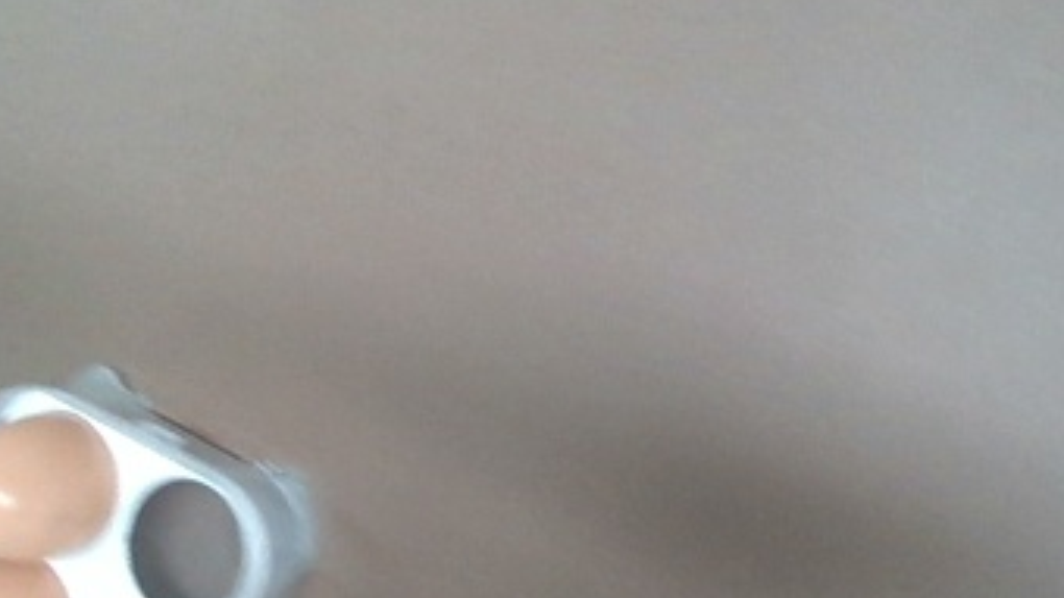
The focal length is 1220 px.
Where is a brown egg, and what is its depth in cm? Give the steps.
Pixel: (35, 480)
Endpoints: (13, 425), (51, 551)
Apparent span = √((51 - 13)² + (551 - 425)²) = 132 px
True span ≈ 3.6 cm
Distance = focal length · true span / apparent span = 1220 · 3.6 / 132 = 33.3 cm
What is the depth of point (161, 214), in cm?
36.9
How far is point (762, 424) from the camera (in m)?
0.316
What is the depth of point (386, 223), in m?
0.346
